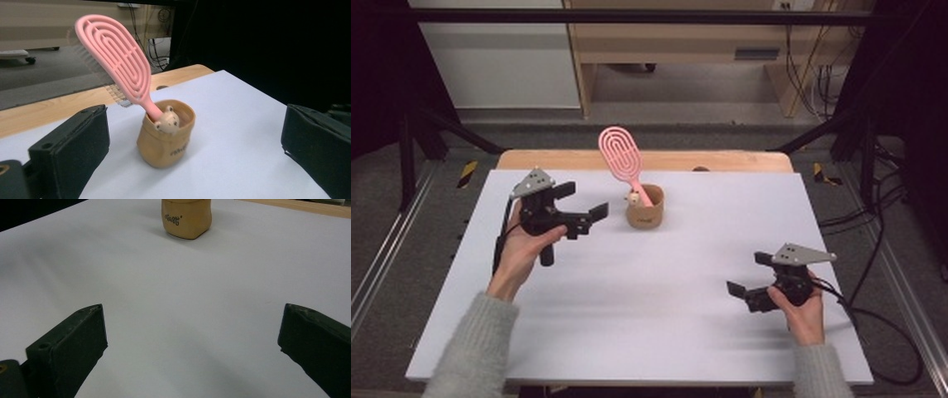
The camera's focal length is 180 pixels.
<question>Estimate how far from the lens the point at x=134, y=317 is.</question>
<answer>197 millimeters</answer>
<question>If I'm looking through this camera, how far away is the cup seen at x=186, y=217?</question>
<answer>263 millimeters</answer>
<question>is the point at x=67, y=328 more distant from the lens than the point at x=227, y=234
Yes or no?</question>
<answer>no</answer>
